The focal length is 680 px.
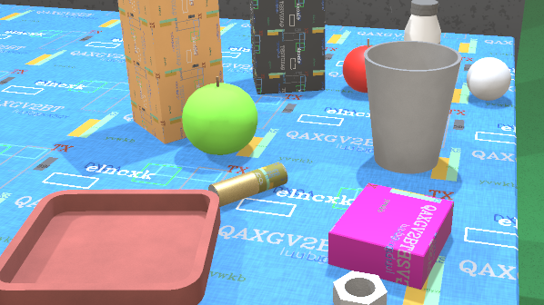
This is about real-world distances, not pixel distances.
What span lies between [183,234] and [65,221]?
104 mm

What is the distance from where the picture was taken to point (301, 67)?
0.807 m

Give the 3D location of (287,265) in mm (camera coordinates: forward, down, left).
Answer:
(506, 84, -11)

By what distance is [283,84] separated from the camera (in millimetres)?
815

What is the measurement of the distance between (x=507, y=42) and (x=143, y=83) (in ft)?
1.835

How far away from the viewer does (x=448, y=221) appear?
0.516 metres

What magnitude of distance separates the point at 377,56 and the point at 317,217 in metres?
0.173

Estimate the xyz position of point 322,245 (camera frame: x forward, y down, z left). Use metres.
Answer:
(0.527, 0.073, -0.039)

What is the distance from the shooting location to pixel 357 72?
30.81 inches

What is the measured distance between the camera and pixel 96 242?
21.13 inches

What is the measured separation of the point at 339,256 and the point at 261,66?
0.359 metres

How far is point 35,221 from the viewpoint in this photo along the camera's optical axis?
1.769ft

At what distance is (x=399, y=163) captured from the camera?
62.3cm

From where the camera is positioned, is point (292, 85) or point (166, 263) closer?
point (166, 263)

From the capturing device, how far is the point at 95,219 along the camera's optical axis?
568 millimetres
